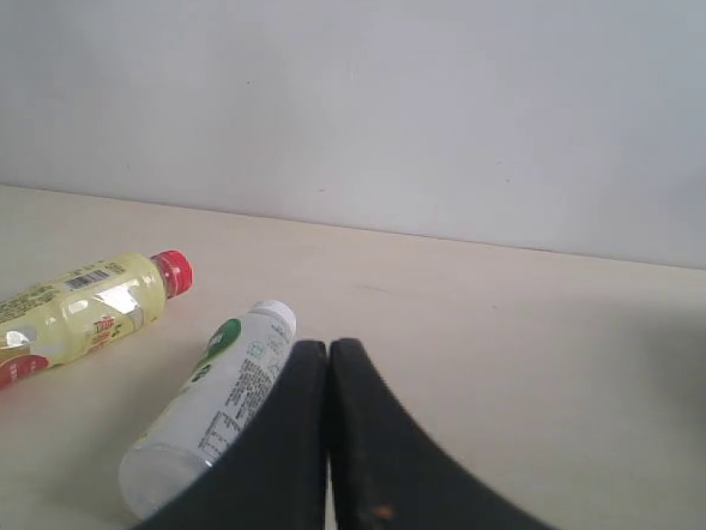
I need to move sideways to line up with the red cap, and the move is thirteen centimetres to the left.
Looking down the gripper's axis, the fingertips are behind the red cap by thirty-eight centimetres.
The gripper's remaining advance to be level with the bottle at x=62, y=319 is twenty-nine centimetres.
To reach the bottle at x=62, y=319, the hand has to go left.
